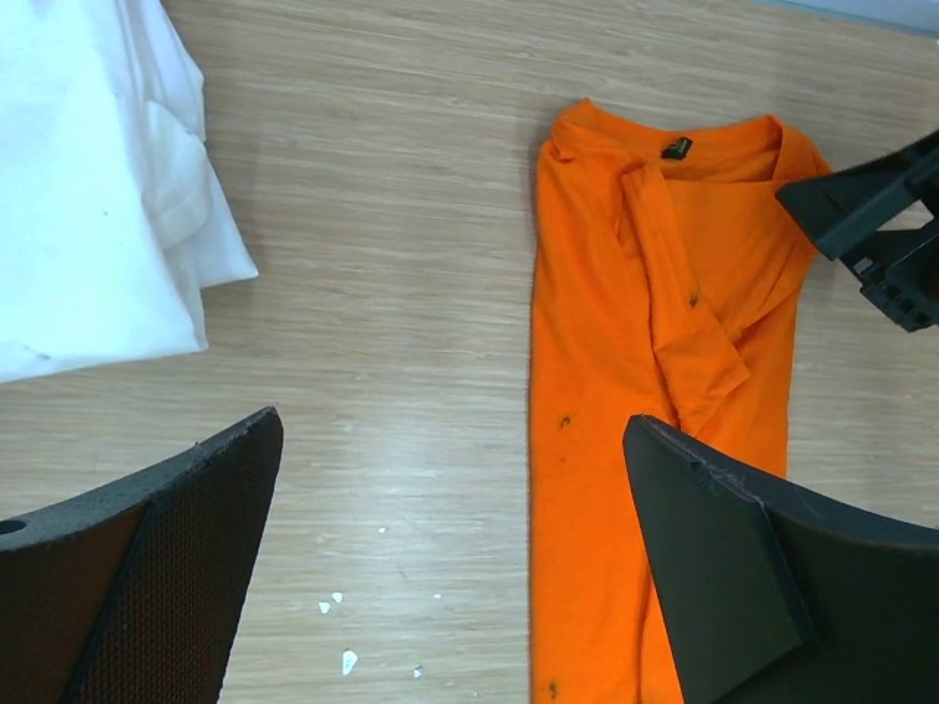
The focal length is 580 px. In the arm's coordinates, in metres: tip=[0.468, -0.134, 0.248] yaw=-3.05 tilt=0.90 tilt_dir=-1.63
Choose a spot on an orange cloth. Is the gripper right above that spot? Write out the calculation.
Orange cloth: at (672, 260)
Going straight down, the gripper lands at: (395, 386)
Error right in the image ~ 0.185 m
Error up in the image ~ 0.084 m
Image right, in the arm's axes = (cos(yaw), sin(yaw)) = (cos(-3.05), sin(-3.05)) = (-0.996, -0.091)
Image up, in the arm's axes = (-sin(yaw), cos(yaw)) = (0.091, -0.996)
Move = error right * image right + error up * image up = 0.185 * (-0.996, -0.091) + 0.084 * (0.091, -0.996) = (-0.177, -0.100) m
Target = tip + move = (0.468, -0.134) + (-0.177, -0.100) = (0.291, -0.234) m
Length of the move = sqrt((-0.177)**2 + (-0.100)**2) = 0.203 m
Lined up (within 0.02 m)? 0.203 >= 0.02, so no
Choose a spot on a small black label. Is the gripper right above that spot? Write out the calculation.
Small black label: at (680, 147)
Going straight down, the gripper lands at: (395, 386)
Error right in the image ~ 0.192 m
Error up in the image ~ 0.162 m
Image right, in the arm's axes = (cos(yaw), sin(yaw)) = (cos(-3.05), sin(-3.05)) = (-0.996, -0.091)
Image up, in the arm's axes = (-sin(yaw), cos(yaw)) = (0.091, -0.996)
Move = error right * image right + error up * image up = 0.192 * (-0.996, -0.091) + 0.162 * (0.091, -0.996) = (-0.176, -0.179) m
Target = tip + move = (0.468, -0.134) + (-0.176, -0.179) = (0.292, -0.313) m
Length of the move = sqrt((-0.176)**2 + (-0.179)**2) = 0.251 m
Lined up (within 0.02 m)? 0.251 >= 0.02, so no
